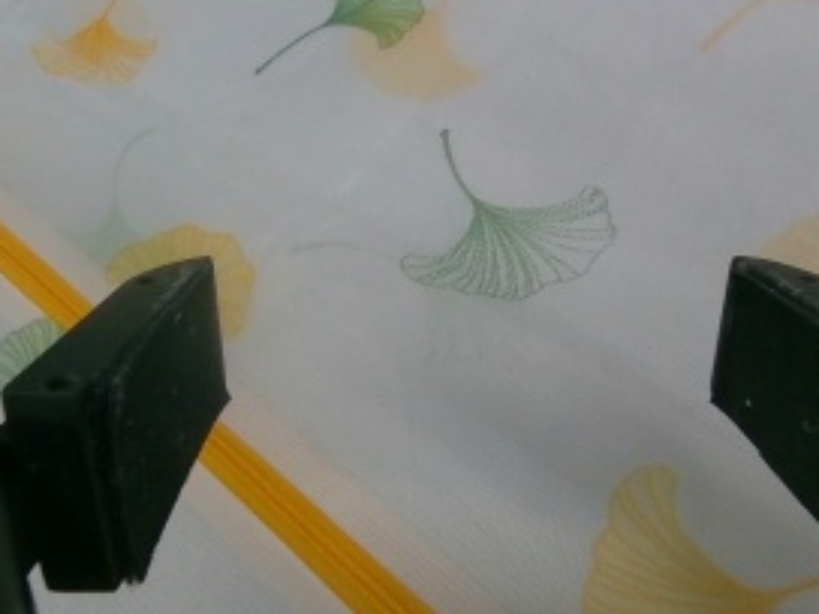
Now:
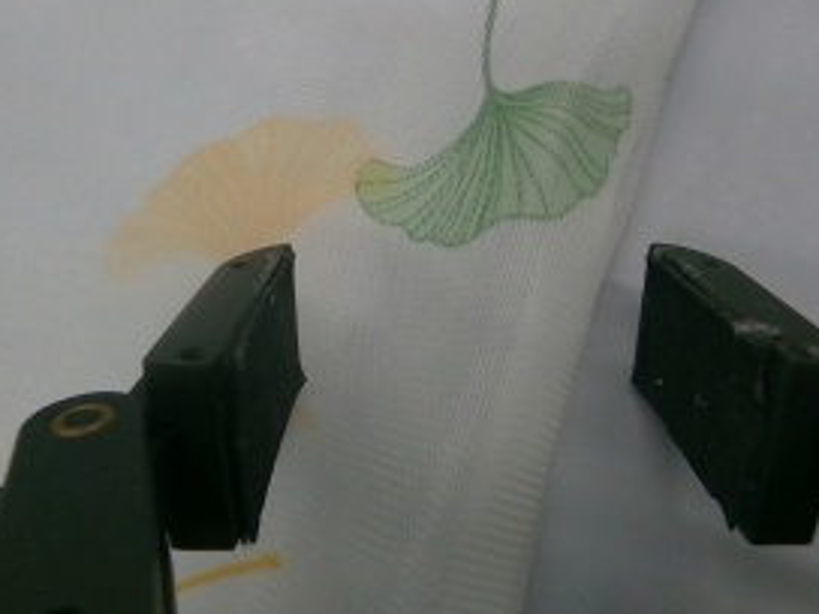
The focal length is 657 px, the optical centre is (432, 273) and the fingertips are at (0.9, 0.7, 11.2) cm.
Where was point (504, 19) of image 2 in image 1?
out of view
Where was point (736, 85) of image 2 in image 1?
out of view
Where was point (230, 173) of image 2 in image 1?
out of view
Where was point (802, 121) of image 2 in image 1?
out of view
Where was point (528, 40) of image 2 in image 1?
out of view
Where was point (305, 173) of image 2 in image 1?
out of view
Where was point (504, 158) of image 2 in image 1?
out of view
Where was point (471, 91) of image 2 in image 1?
out of view
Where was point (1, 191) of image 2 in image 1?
[625, 215]
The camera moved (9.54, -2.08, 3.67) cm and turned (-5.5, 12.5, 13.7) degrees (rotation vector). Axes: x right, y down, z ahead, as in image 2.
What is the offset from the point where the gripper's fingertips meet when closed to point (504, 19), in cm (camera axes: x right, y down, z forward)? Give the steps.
Same point in image 1: out of view, so can't triangulate
Depth by eye ≈ 13.1 cm
Right of the camera = (x - centre x) × depth / focal length = (504 - 432) × 13.1 / 657 = 1.4 cm
Down from the camera = (y - centre y) × depth / focal length = (19 - 273) × 13.1 / 657 = -5.1 cm
Offset = (right, down, depth) - fingertips = (1.4, -5.1, 13.1) - (0.9, 0.7, 11.2) = (0.5, -5.8, 1.9) cm
If I closed now, would that point be between the fingertips? no
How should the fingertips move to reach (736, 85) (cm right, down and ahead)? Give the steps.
Same point in image 1: out of view, so can't triangulate
Depth by eye ≈ 12.4 cm
Right of the camera = (x - centre x) × depth / focal length = (736 - 432) × 12.4 / 657 = 5.7 cm
Down from the camera = (y - centre y) × depth / focal length = (85 - 273) × 12.4 / 657 = -3.5 cm
Offset = (right, down, depth) - fingertips = (5.7, -3.5, 12.4) - (0.9, 0.7, 11.2) = (4.8, -4.2, 1.2) cm
If I closed now, would that point be between the fingertips? no
